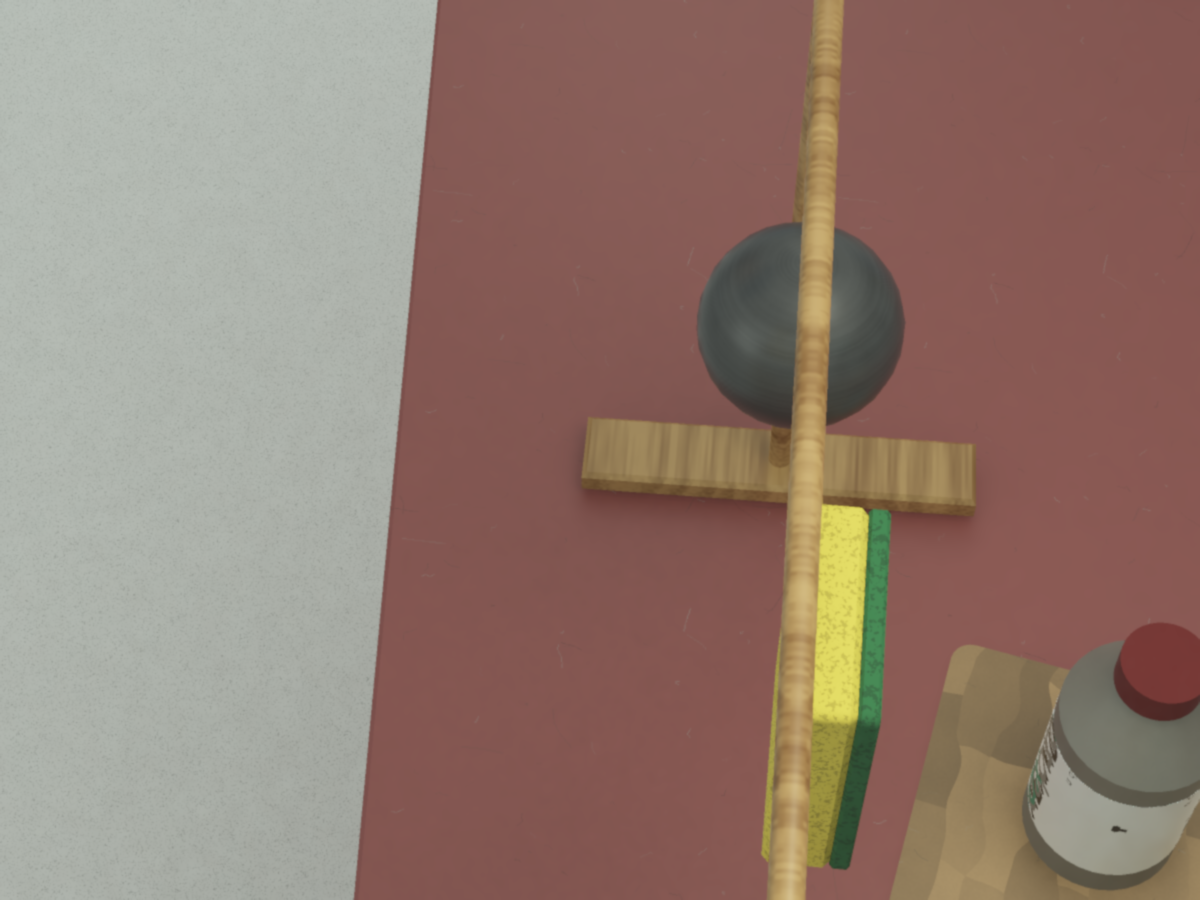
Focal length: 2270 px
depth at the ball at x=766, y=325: 70.0 centimetres
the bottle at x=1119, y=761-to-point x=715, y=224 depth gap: 24.7 centimetres
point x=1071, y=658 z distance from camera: 89.2 centimetres
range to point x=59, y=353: 191.7 centimetres
